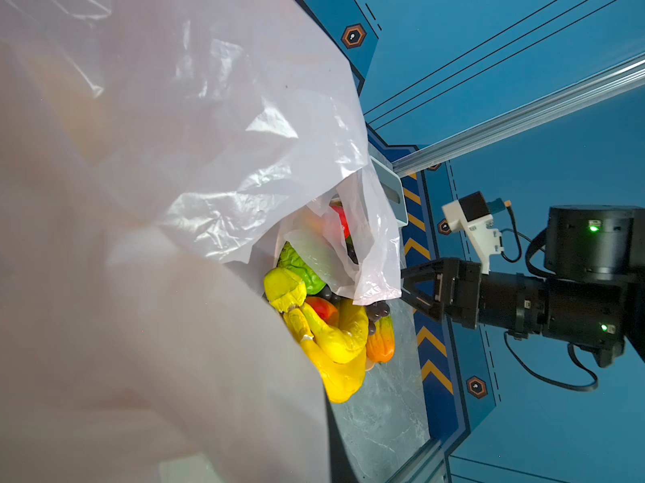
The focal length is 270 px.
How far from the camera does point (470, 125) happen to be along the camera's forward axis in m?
0.771

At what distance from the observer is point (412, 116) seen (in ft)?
2.354

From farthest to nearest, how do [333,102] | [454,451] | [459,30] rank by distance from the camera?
[454,451] → [459,30] → [333,102]

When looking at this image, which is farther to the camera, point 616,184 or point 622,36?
point 616,184

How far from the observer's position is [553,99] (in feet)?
2.222

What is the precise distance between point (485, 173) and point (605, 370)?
1.556 feet

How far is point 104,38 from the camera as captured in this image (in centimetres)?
8.0

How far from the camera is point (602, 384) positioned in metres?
0.578

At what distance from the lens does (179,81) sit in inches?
3.43

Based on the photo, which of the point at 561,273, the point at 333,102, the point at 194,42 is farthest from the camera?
the point at 561,273

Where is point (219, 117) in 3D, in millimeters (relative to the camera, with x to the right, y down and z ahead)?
(-36, -41, 93)

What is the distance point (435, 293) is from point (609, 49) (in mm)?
685

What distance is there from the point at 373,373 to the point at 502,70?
2.178 ft

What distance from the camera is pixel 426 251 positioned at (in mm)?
829

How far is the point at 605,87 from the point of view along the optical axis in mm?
629

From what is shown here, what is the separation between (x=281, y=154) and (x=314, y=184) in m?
0.021

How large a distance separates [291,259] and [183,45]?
0.798 ft

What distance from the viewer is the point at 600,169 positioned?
0.633m

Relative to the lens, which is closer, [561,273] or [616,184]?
[561,273]

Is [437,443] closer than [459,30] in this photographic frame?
No

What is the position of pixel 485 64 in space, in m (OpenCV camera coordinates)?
(0.346, -0.354, 0.590)

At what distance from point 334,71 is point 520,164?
2.601ft

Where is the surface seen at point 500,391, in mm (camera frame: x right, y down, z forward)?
(420, 331, 670)
